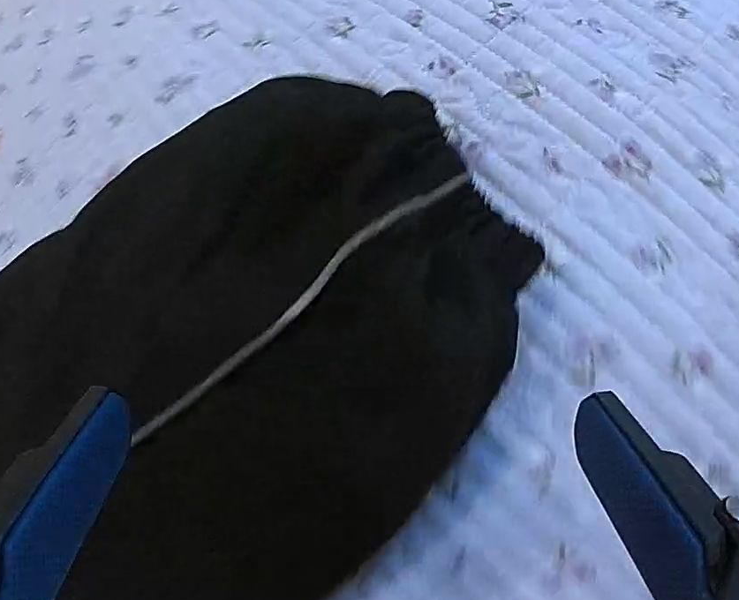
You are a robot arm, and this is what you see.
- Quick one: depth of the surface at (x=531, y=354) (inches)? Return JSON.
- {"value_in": 7.4}
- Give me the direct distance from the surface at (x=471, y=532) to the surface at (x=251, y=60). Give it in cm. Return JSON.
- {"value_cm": 22.5}
